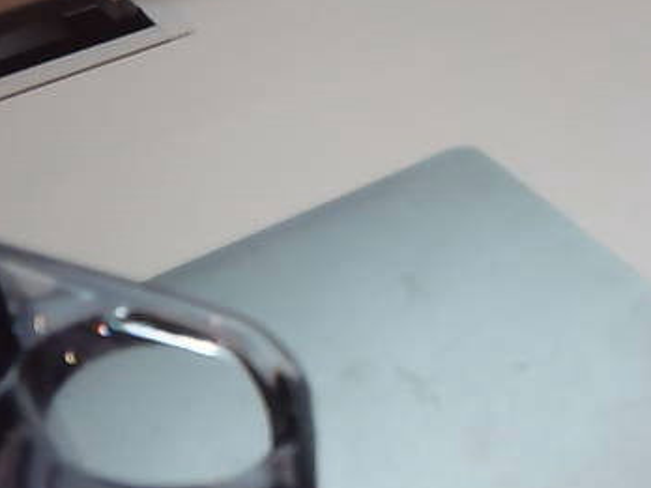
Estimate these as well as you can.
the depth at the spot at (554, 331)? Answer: It's 0.211 m away.
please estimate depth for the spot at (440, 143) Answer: Its depth is about 0.310 m.
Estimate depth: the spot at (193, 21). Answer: Roughly 0.392 m.
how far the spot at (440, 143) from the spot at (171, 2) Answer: Estimated: 0.165 m.
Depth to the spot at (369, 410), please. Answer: Looks like 0.198 m.
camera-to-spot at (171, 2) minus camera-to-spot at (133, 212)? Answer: I'd say 0.111 m.
